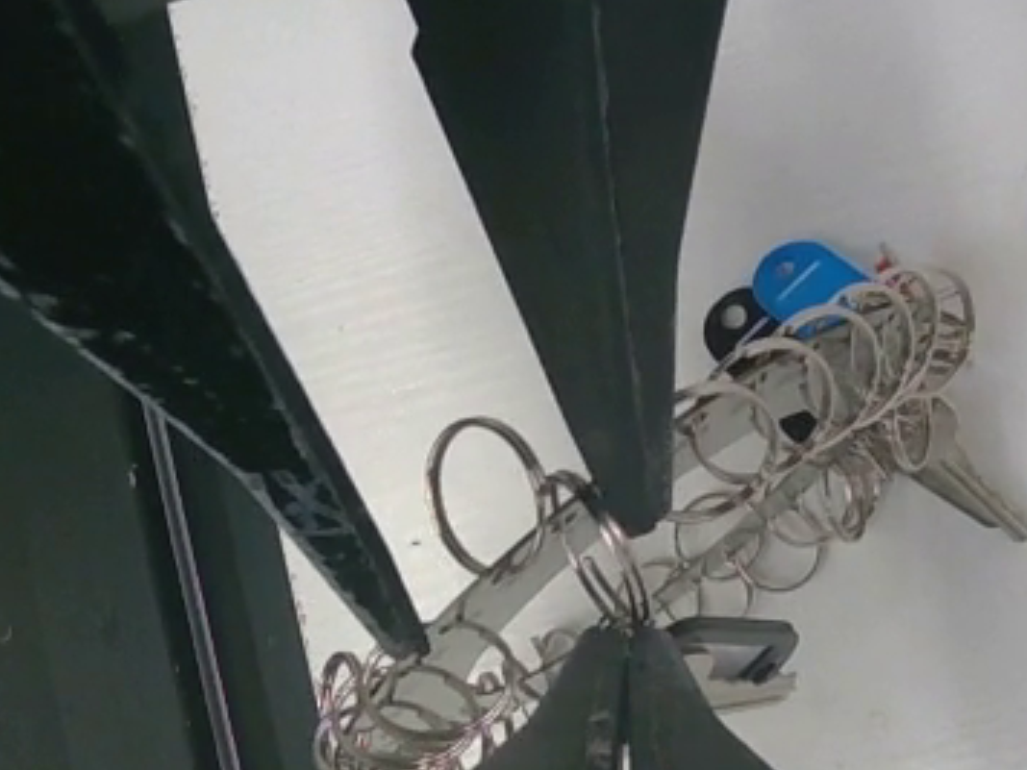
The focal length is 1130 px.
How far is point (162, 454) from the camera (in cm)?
31.6
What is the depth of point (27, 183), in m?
0.076
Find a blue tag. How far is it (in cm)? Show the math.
Location: (800, 278)
Edge pixels: (755, 298), (838, 257)
Size in pixels = √((838 − 755)² + (298 − 257)²) = 93 px
True size ≈ 2.2 cm
Distance from the camera = focal length × true size / size in pixels = 1130 × 2.2 / 93 = 26.7 cm
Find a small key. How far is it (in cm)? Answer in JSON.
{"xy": [950, 474], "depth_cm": 27.2}
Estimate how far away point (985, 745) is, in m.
0.275
